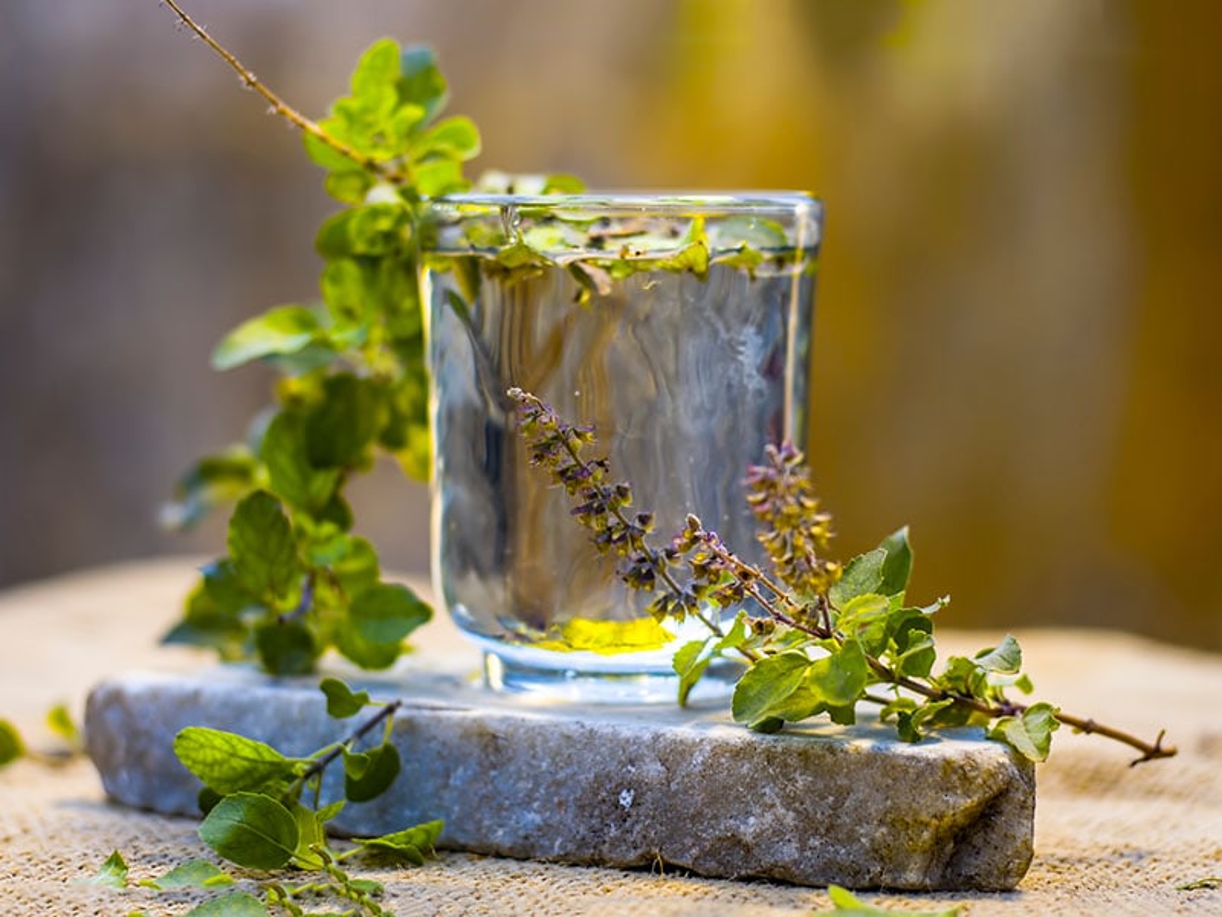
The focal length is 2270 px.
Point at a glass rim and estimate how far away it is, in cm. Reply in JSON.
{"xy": [642, 200], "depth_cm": 42.4}
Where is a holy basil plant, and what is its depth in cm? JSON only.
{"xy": [332, 393], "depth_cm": 49.0}
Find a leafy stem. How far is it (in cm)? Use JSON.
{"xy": [801, 609], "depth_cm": 39.9}
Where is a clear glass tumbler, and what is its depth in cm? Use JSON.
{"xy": [625, 372], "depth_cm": 43.4}
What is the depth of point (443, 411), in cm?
45.9
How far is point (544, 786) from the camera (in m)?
0.42
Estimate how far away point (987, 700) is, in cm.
41.6
